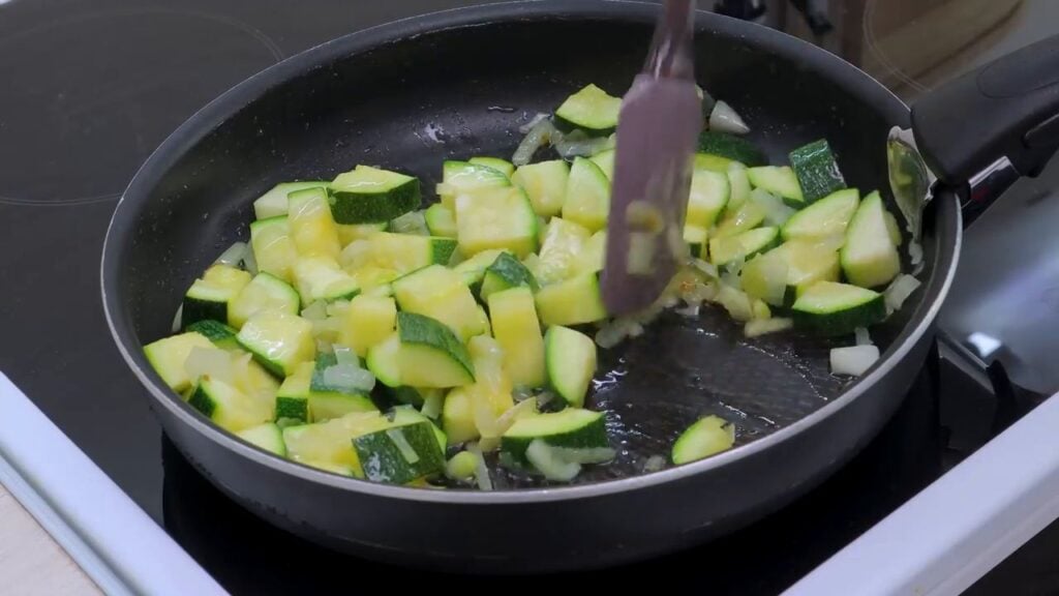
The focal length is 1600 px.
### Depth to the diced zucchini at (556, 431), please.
46.9 cm

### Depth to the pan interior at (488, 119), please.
62.1 cm

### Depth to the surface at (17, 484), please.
44.8 cm

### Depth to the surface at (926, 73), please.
59.1 cm

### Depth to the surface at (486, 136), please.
61.7 cm

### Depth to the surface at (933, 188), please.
49.0 cm

